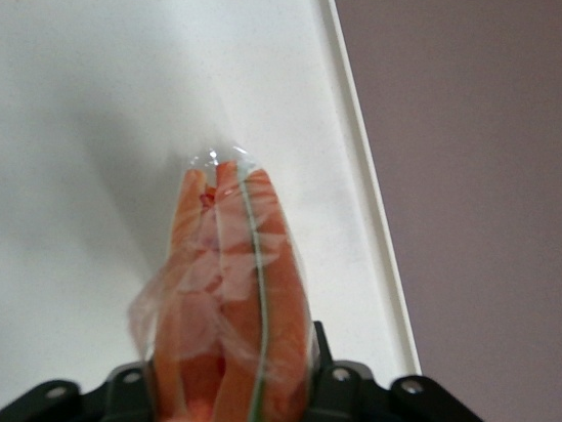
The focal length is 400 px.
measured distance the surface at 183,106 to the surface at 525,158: 8 in
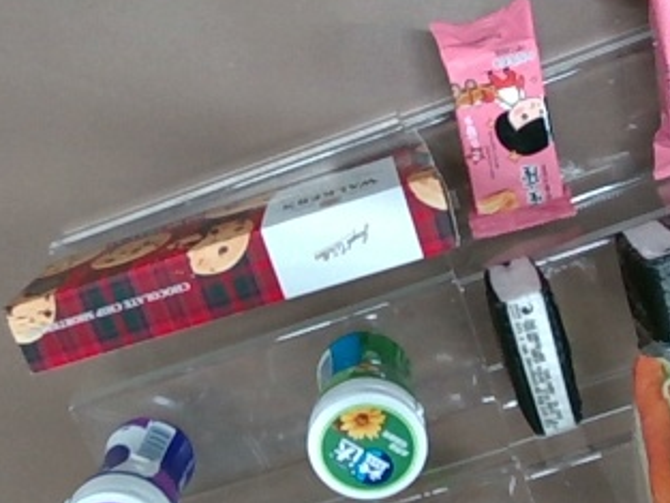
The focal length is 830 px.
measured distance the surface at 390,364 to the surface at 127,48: 10 in
